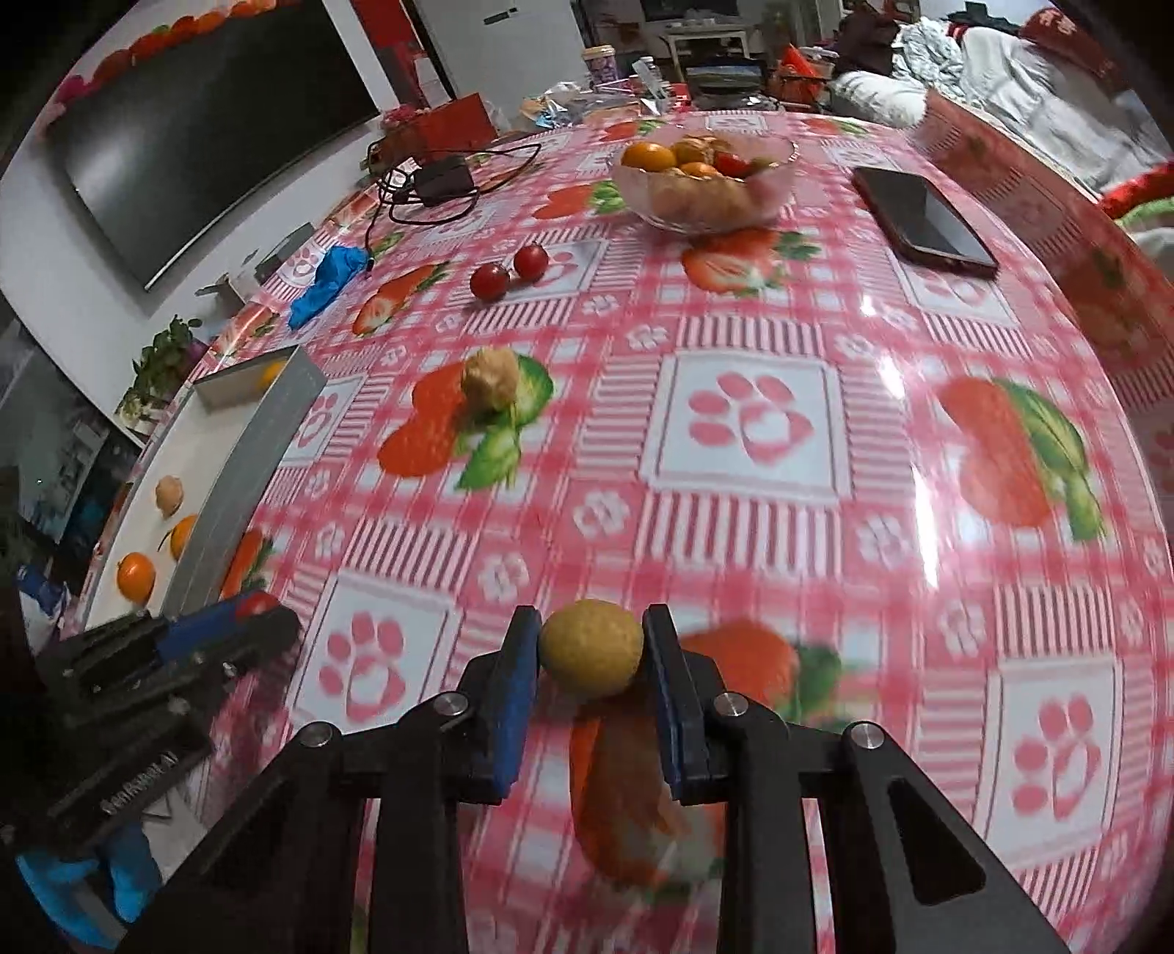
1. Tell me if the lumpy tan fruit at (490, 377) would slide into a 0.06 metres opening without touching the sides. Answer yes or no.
Yes.
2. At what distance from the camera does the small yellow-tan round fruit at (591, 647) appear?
It's roughly 0.103 metres from the lens.
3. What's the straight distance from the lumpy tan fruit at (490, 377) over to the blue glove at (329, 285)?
Straight line: 0.312 metres.
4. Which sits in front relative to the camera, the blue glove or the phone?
The nearer one is the phone.
